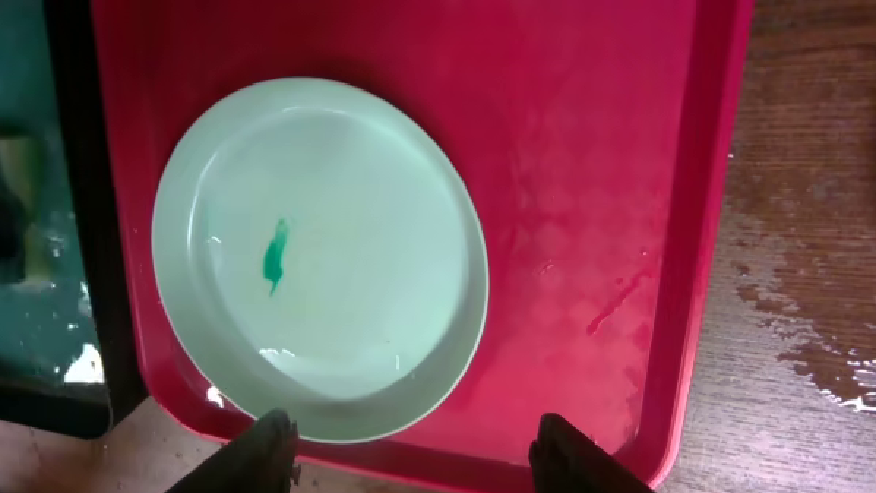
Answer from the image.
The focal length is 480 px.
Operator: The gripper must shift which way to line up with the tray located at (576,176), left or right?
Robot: Right.
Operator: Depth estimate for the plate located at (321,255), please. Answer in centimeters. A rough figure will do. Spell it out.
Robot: Twenty-six centimetres.
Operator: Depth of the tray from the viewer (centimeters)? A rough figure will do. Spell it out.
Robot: Twenty-one centimetres.
